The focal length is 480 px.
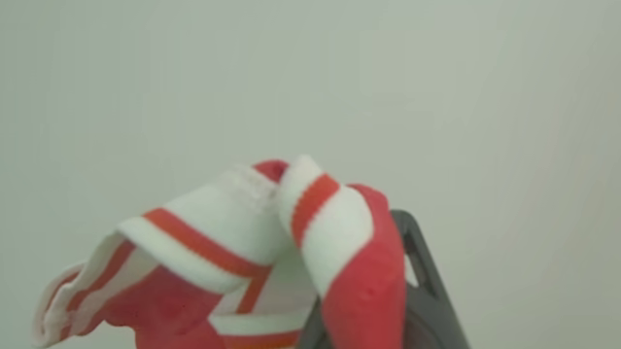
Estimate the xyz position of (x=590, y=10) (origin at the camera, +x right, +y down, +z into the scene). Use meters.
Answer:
(0.308, -0.183, 0.493)

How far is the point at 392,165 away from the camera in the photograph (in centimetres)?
48.9

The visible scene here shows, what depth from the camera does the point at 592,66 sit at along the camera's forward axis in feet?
1.664

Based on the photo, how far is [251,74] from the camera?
0.451m

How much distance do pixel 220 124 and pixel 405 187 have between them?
0.198m

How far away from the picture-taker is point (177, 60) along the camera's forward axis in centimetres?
43.8

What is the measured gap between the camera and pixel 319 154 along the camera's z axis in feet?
1.553

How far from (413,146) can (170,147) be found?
9.36 inches

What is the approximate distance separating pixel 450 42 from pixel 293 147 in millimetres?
192

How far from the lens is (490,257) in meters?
0.531

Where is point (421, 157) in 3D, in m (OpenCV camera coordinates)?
(0.118, -0.019, 0.493)

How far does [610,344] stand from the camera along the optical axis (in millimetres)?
591

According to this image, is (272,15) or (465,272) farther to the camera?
(465,272)

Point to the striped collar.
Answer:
[257,231]

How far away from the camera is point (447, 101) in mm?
486

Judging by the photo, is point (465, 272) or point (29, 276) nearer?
point (29, 276)

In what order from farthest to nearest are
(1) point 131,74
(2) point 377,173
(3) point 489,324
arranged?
(3) point 489,324, (2) point 377,173, (1) point 131,74

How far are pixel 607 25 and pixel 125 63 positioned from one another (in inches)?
19.73
